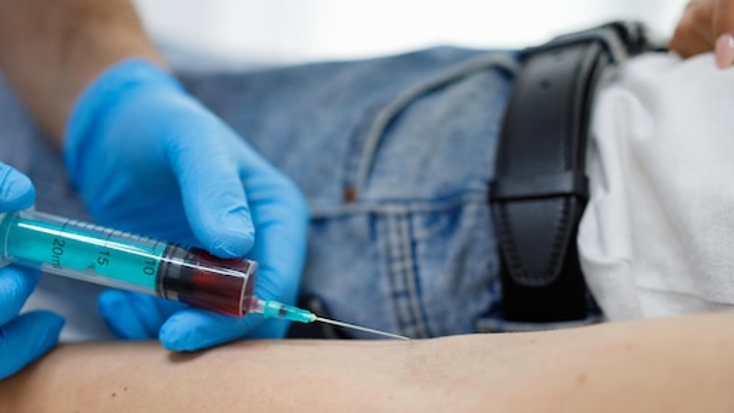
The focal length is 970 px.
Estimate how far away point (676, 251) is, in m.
0.34
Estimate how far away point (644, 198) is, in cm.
34.9
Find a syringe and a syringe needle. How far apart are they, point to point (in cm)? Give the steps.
Syringe: pixel (106, 259), depth ≈ 34.7 cm
Syringe needle: pixel (307, 316), depth ≈ 33.7 cm
Gap in the image plane ≈ 7.4 cm
Depth gap = 34.7 - 33.7 = 1.0 cm
Straight-line distance = √(gap in the image plane² + depth gap²) = √(7.4² + 1.0²) = 7.5 cm
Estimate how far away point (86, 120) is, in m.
0.44
